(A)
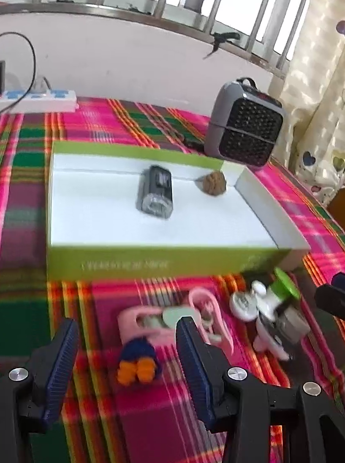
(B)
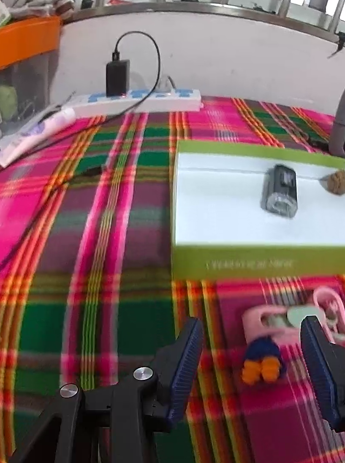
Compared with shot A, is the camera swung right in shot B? No
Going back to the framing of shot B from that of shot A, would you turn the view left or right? Left
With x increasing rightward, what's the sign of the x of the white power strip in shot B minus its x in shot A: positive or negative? Positive
